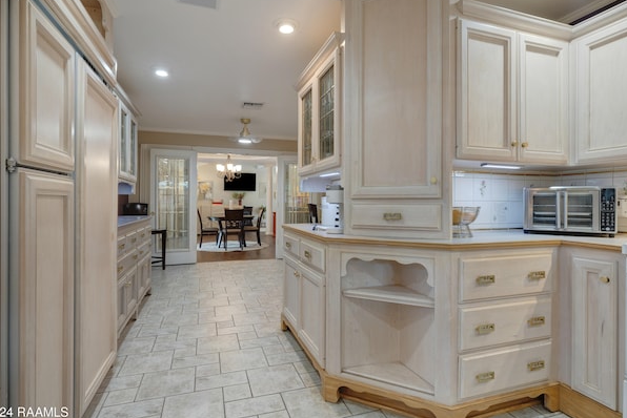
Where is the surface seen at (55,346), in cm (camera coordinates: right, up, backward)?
(-103, -55, -128)

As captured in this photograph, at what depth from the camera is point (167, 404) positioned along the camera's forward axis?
1799mm

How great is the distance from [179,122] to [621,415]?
18.9 feet

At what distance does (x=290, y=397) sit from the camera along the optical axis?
188 cm

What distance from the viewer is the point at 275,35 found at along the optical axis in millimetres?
2586

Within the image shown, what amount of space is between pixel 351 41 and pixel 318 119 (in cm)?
60

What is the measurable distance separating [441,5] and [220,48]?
1879 mm

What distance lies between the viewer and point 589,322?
64.6 inches

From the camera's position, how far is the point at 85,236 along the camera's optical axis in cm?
156

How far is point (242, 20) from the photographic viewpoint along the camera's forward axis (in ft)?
7.79

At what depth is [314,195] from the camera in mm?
6519

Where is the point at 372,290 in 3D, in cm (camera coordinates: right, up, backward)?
(34, -46, -182)

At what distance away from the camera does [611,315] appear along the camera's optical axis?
5.08 ft

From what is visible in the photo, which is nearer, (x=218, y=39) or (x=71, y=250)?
(x=71, y=250)

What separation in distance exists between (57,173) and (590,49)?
9.49ft

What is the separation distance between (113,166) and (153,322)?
1664 millimetres

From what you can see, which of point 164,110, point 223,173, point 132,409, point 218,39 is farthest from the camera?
point 223,173

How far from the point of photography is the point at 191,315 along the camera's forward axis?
321 centimetres

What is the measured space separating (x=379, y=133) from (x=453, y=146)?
0.41 meters

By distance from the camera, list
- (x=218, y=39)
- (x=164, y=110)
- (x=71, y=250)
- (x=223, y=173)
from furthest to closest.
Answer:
(x=223, y=173) > (x=164, y=110) > (x=218, y=39) > (x=71, y=250)

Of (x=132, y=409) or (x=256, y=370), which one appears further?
(x=256, y=370)

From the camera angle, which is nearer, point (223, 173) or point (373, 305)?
point (373, 305)

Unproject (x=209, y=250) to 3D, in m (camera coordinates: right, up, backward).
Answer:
(-2.37, -0.95, -7.31)
